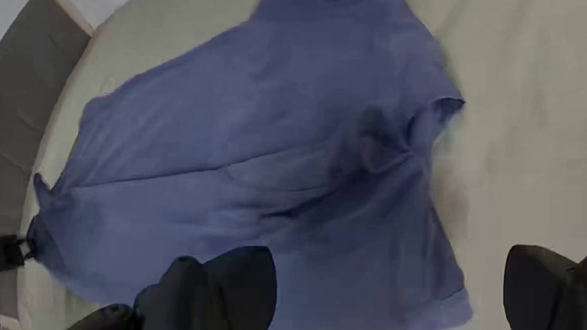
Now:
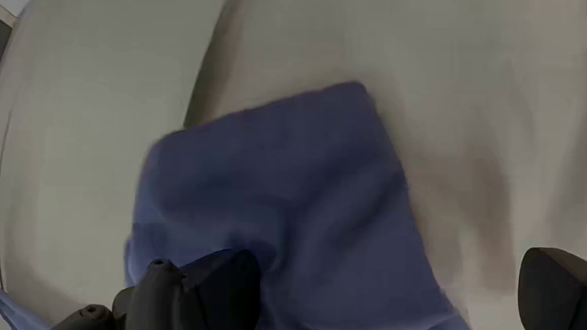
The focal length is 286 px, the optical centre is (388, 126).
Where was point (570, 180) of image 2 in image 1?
[447, 19]
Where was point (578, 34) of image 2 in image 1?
out of view
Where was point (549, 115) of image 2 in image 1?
[438, 1]
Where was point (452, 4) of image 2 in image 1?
out of view
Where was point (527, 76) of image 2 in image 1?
out of view
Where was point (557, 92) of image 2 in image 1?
out of view
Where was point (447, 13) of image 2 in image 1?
out of view
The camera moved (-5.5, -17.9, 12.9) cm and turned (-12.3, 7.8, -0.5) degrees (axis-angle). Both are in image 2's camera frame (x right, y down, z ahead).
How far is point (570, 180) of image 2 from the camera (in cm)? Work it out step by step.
Match in image 1: (447, 19)
Lens distortion: too large to triangulate
Depth by eye ≈ 10.8 cm
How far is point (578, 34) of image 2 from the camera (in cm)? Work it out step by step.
Match in image 1: out of view, so can't triangulate
Depth by eye ≈ 12.7 cm
